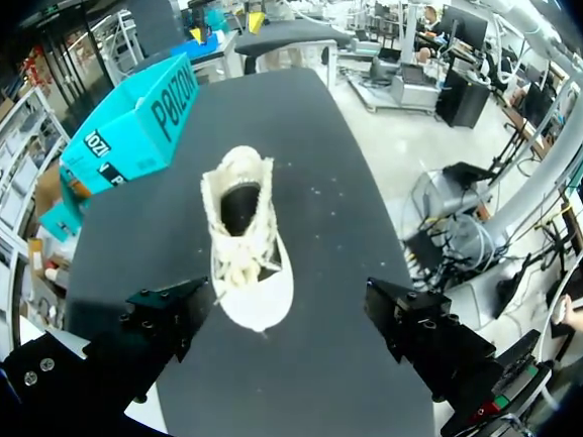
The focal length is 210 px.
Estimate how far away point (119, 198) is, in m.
0.379
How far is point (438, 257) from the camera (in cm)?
82.1
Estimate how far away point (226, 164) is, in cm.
32.3
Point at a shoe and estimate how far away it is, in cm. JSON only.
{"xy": [253, 280], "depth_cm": 20.6}
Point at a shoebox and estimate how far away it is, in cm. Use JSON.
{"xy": [126, 140], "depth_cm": 31.8}
